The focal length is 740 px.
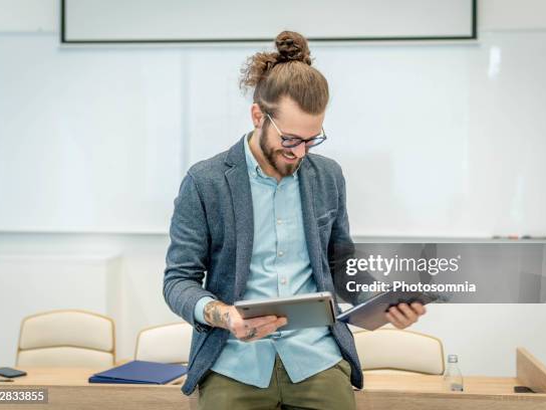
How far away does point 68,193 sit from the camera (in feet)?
14.9

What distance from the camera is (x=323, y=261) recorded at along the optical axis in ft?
6.54

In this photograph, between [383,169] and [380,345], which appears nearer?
[380,345]

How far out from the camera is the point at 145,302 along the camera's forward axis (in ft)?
15.0

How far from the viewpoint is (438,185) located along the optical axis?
4.33 m

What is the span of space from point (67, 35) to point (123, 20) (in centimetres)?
36

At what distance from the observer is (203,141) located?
4.44m

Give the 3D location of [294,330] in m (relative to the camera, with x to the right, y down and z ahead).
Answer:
(0.06, 0.32, 1.88)

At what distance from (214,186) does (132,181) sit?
8.76 ft

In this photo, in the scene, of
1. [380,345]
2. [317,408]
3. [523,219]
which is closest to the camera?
[317,408]

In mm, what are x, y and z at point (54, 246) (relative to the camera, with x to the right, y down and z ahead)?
(-1349, 257, 4562)

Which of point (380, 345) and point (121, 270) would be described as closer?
point (380, 345)

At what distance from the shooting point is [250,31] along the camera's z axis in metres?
4.40

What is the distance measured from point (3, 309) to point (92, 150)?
3.63 feet

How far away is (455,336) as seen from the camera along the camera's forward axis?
4.37 m

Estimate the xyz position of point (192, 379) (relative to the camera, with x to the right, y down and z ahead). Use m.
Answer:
(-0.21, 0.45, 1.89)

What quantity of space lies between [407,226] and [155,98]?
67.0 inches

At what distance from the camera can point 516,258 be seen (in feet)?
9.16

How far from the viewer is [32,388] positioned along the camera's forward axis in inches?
105

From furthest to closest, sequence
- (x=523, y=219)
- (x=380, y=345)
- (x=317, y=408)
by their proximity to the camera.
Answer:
(x=523, y=219), (x=380, y=345), (x=317, y=408)

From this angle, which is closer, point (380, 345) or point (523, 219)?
point (380, 345)

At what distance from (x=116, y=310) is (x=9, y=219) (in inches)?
34.1

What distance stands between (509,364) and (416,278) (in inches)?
80.8
